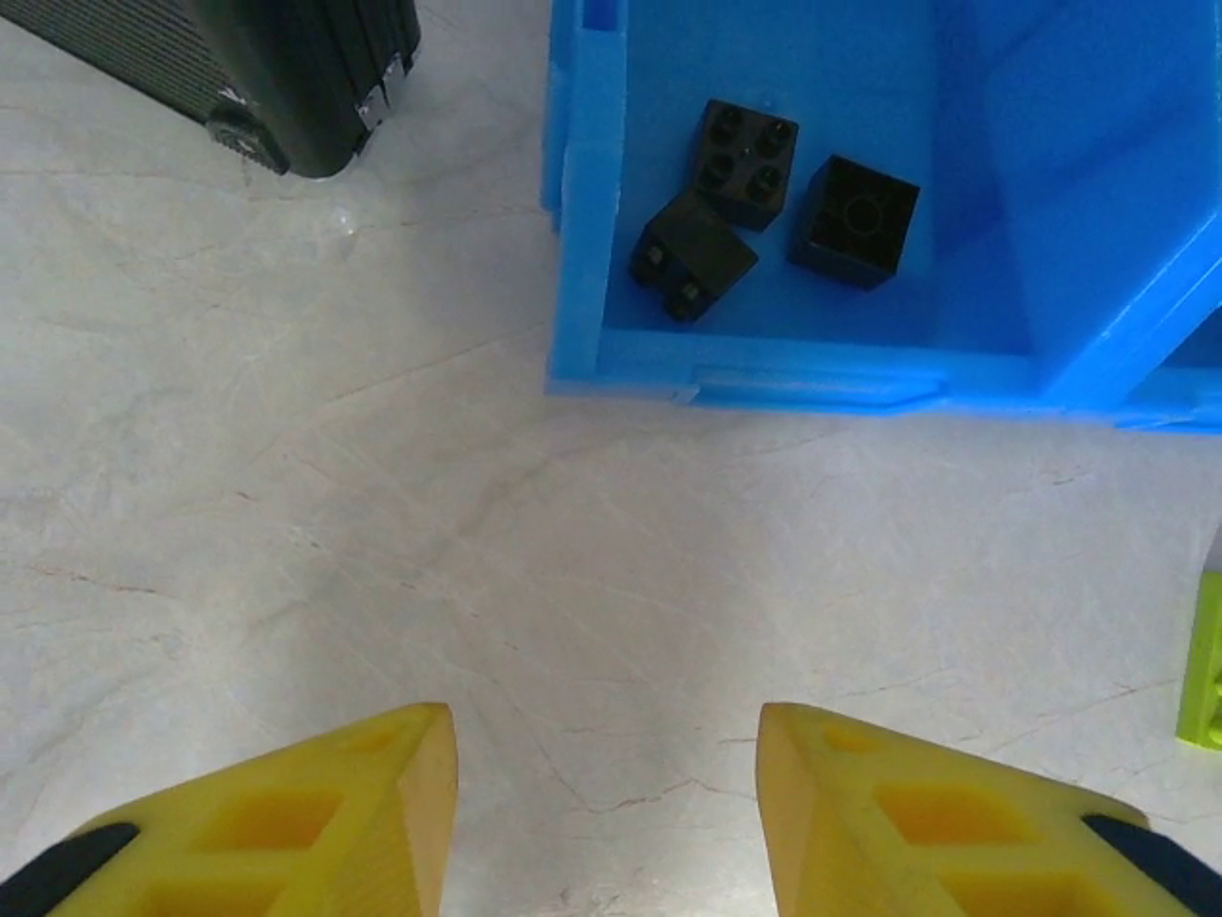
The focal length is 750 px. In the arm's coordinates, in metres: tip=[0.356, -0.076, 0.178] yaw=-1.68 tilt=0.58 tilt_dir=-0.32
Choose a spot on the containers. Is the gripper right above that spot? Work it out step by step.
Containers: pixel (802, 363)
Going straight down, the gripper lands at: (537, 622)
Gap right in the picture ≈ 0.070 m
Gap up in the picture ≈ 0.075 m
Picture right, in the arm's axes = (cos(yaw), sin(yaw)) = (cos(-1.68), sin(-1.68)) = (-0.109, -0.994)
Picture up, in the arm's axes = (-sin(yaw), cos(yaw)) = (0.994, -0.109)
Move = gap right · picture right + gap up · picture up = 0.070 · (-0.109, -0.994) + 0.075 · (0.994, -0.109) = (0.067, -0.078) m
Goal = tip + move = (0.356, -0.076) + (0.067, -0.078) = (0.423, -0.154) m
Distance to move = √(0.067² + (-0.078)²) = 0.103 m
Lined up (within 0.02 m)? 0.103 ≥ 0.02, so no
